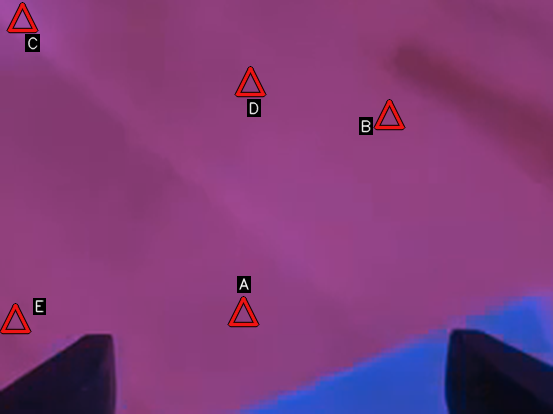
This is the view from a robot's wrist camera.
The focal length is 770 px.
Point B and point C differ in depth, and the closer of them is point B.
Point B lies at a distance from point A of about 5.2 cm.
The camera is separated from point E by 19.0 cm.
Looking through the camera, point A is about 16.7 cm away.
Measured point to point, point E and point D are 8.6 cm apart.
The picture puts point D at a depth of 17.0 cm.
